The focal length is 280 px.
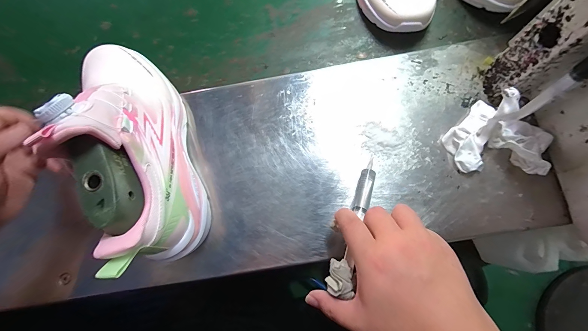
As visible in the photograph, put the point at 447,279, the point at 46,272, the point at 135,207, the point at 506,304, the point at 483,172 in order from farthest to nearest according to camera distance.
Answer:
the point at 506,304 → the point at 46,272 → the point at 483,172 → the point at 135,207 → the point at 447,279

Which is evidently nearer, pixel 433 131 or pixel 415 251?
pixel 415 251

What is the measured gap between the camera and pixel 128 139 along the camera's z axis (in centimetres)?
25.0

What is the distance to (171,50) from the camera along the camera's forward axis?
419 mm

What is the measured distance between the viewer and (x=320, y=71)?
14.40 inches

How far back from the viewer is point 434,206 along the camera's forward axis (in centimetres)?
32.0

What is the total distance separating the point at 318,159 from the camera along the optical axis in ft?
1.117

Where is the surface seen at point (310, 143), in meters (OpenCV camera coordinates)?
(0.020, -0.027, 0.346)

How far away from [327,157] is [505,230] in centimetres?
21.3

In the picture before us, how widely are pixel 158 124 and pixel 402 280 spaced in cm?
28.0

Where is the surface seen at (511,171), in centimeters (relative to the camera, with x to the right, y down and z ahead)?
(25.0, 0.7, 32.2)

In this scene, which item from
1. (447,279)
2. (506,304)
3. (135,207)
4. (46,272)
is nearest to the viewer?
(447,279)

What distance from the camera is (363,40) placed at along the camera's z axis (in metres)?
0.399

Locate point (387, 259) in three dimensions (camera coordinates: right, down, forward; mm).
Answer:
(75, 75, 225)

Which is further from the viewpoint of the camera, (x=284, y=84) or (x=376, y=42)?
(x=376, y=42)

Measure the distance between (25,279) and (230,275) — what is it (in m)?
0.289

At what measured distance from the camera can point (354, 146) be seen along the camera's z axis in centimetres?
33.9

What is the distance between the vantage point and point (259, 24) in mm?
416

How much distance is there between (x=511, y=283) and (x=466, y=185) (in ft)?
3.120

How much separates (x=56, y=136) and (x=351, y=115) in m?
0.288

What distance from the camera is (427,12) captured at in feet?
1.165

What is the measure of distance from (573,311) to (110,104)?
1.355 m

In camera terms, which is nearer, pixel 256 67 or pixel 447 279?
pixel 447 279
